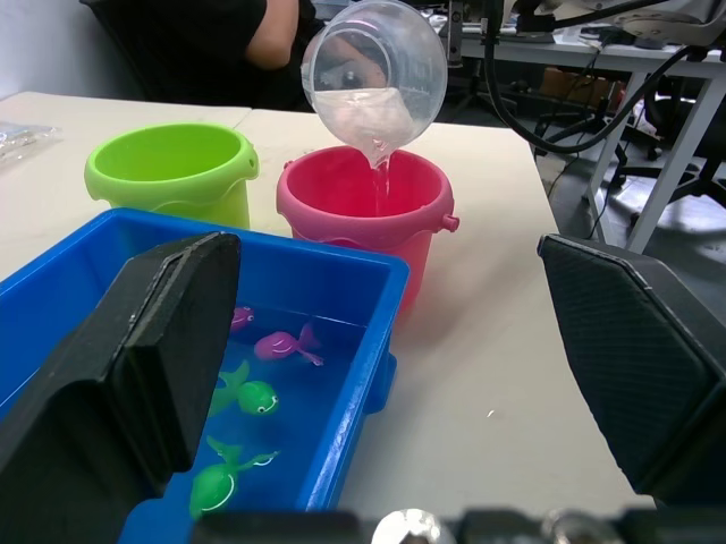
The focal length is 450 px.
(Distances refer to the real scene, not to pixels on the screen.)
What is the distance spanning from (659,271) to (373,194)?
26.3 cm

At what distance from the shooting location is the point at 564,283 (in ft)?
0.286

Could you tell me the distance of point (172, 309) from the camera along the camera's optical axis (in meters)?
0.061

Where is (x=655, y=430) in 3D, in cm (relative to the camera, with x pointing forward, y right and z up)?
(6.3, 4.2, -2.2)

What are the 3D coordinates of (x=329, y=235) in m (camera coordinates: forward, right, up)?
(0.244, -0.017, 0.021)

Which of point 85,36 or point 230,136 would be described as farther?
point 85,36

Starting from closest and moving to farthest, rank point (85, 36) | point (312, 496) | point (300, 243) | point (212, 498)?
point (312, 496)
point (212, 498)
point (300, 243)
point (85, 36)

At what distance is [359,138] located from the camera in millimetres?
281

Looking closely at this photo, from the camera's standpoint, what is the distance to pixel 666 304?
0.204ft

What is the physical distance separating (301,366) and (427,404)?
0.239 ft

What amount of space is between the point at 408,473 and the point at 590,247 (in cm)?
16.8

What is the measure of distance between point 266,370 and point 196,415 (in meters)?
0.181

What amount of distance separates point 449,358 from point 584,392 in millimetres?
199

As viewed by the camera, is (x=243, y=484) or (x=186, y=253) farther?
(x=243, y=484)

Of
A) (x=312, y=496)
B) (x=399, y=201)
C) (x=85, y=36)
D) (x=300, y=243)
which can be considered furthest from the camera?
(x=85, y=36)

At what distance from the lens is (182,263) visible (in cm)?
6.9

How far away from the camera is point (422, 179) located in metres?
0.296

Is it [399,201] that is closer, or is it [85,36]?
[399,201]

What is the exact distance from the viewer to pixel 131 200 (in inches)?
10.79

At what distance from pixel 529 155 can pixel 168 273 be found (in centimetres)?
51.5

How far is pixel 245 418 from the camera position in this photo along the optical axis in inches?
8.64

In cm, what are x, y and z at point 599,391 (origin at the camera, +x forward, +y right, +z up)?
(7.6, 4.1, -2.0)

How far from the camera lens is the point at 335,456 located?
135 millimetres
